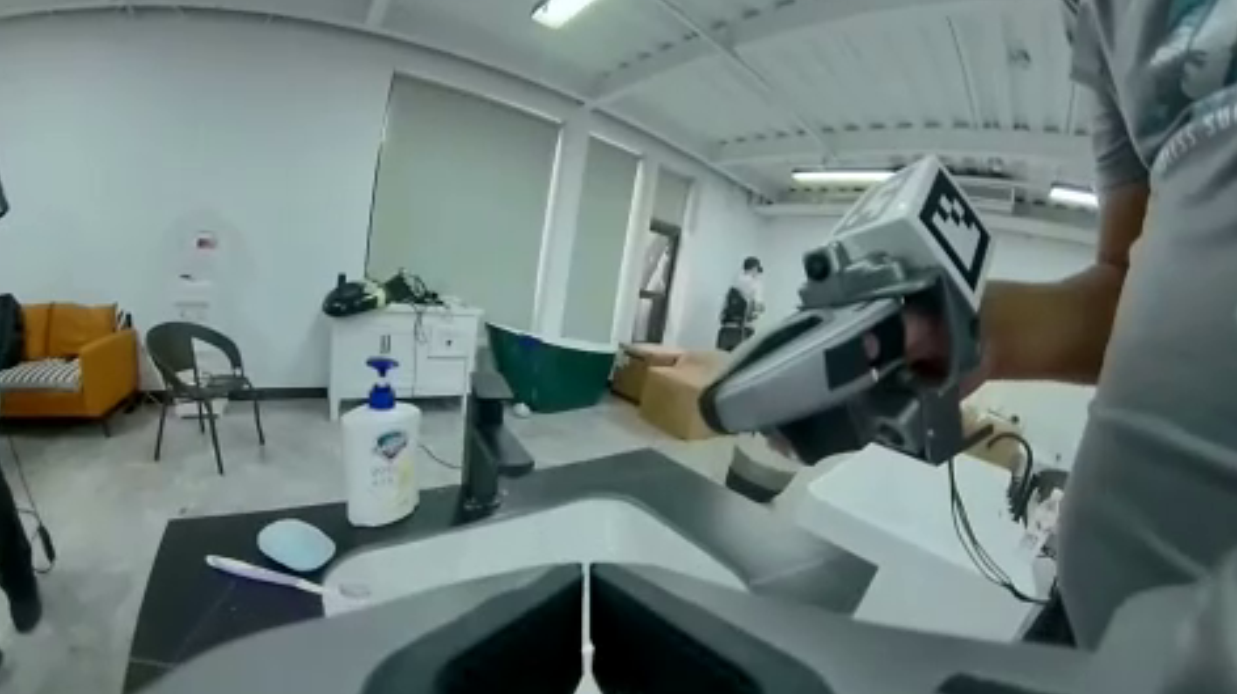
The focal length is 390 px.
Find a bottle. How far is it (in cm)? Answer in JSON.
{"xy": [381, 436], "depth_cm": 40.7}
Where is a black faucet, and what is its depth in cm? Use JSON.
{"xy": [496, 454], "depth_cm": 42.1}
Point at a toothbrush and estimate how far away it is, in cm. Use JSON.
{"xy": [271, 574], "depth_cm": 30.3}
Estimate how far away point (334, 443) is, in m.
2.037
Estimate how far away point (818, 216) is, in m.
4.245
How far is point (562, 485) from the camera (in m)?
0.627
